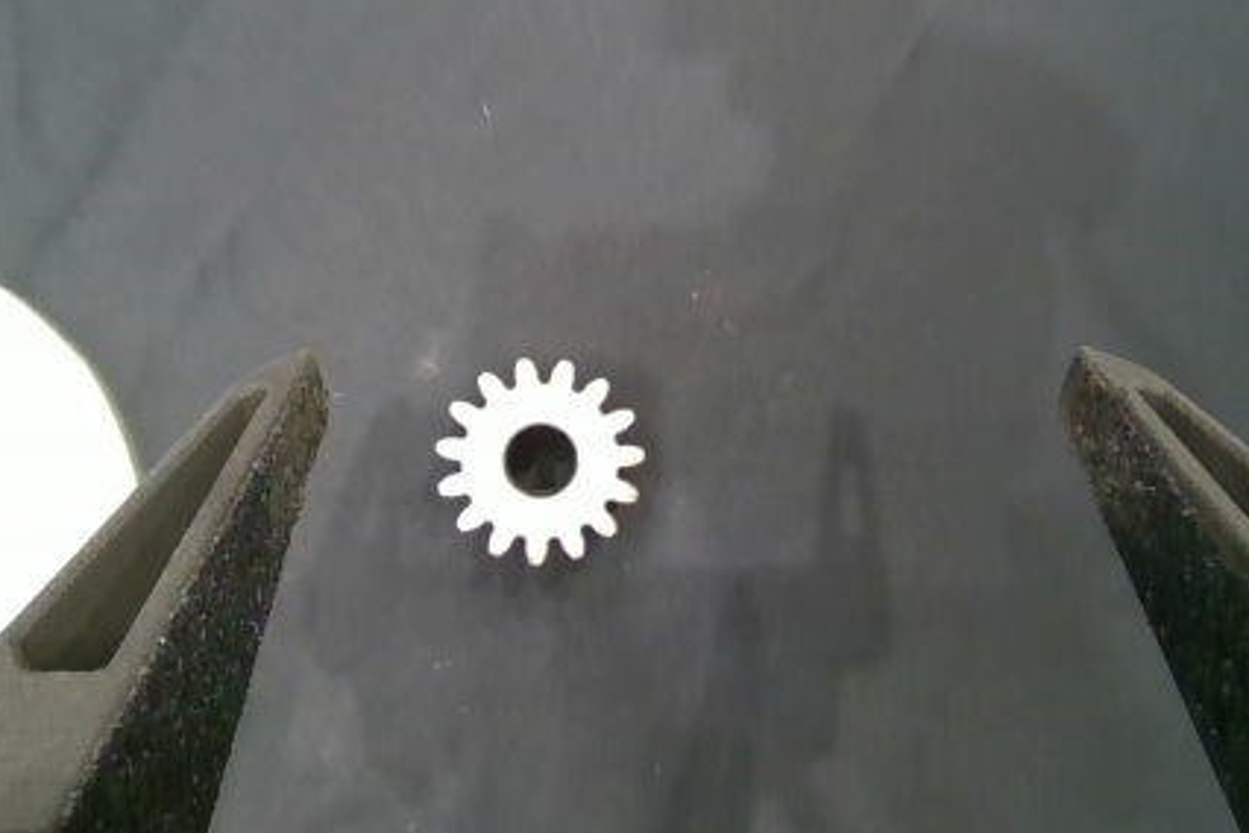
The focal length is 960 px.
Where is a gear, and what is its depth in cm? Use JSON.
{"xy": [538, 450], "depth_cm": 21.8}
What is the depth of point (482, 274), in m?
0.22
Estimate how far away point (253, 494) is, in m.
0.10
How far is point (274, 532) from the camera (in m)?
0.11
